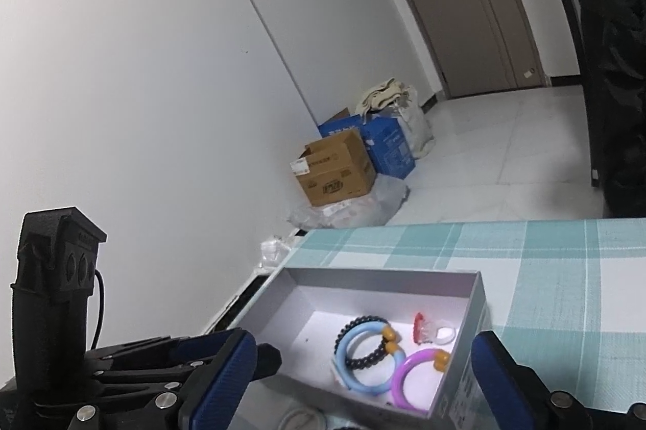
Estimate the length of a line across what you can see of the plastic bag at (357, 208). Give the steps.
True span: about 44.2 cm
Edge pixels: (305, 229), (408, 189)
Span in the image = sqrt((408 - 305)^2 + (229 - 189)^2) = 110 px
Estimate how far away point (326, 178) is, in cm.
117.6
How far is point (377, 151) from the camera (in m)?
1.287
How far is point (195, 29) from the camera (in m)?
0.829
